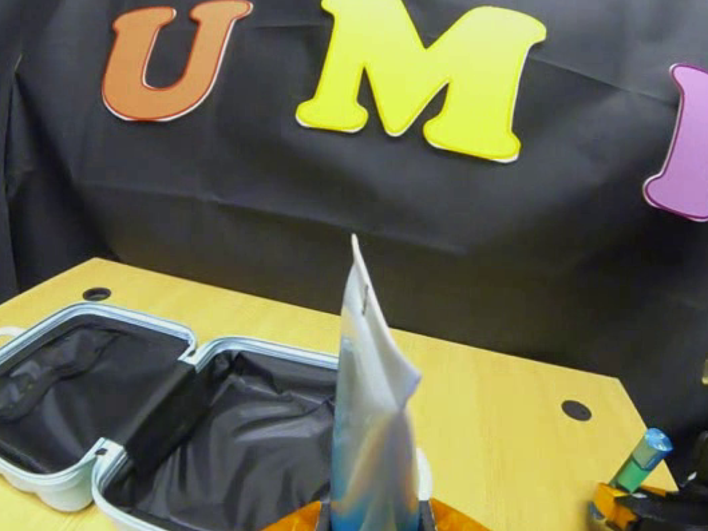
(1) Point 655,321: how much farther than the suitcase located at 157,434? [millimetres] Leave out the unit.
Solution: 251
(2) I need to know: is the tube located at 371,427 over 200 mm from the camera? Answer yes or no.
Solution: no
(3) Guess how far point 679,276 is from the lens. [millimetres] Leave out the unit.
Solution: 562
(4) For this image, determine the depth of point 335,115. [millimetres] Leave out the unit.
Solution: 623
(5) Which of point 503,424 or point 145,171 is the shorter distance from the camera?
Solution: point 503,424
(6) From where this photo was taken, how far away is point 93,60? [millimetres] Leave out the unit.
Solution: 650
(7) is point 313,296 further away than 310 mm from cam
Answer yes or no.
Solution: yes
